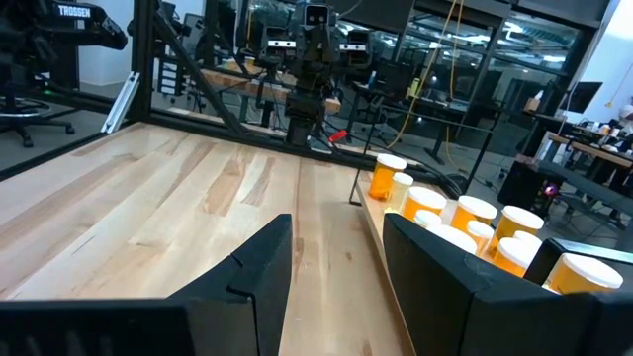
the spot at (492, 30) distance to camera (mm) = 3504
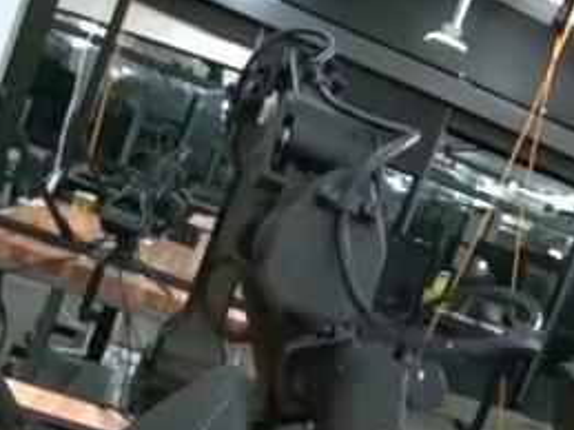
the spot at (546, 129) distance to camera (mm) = 4554
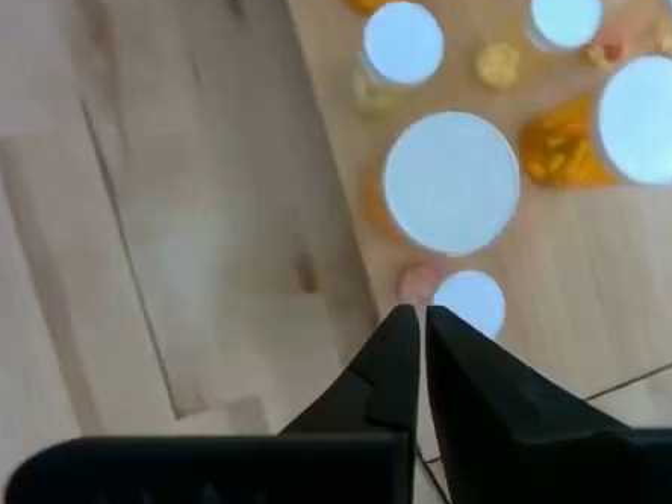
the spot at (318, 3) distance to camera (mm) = 211
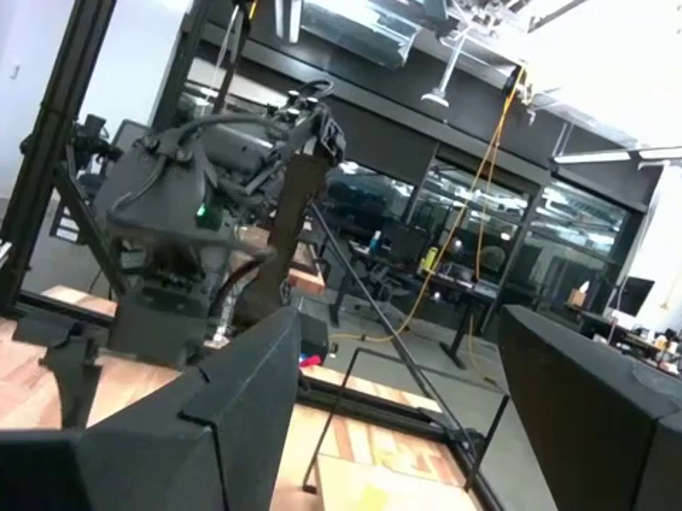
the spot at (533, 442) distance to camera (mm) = 86
